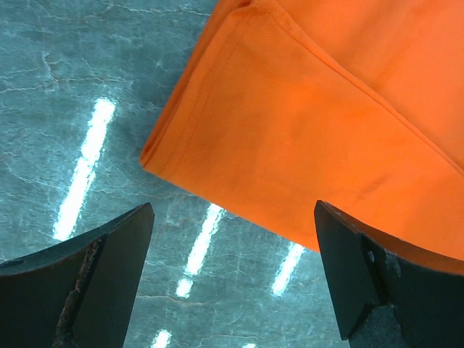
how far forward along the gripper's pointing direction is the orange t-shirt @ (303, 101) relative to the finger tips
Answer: Still 9 centimetres.
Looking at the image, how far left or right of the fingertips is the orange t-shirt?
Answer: From here, 5 centimetres to the right.
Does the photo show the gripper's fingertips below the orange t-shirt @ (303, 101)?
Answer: Yes.
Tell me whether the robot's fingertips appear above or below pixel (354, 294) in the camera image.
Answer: In the camera image, the robot's fingertips are above pixel (354, 294).
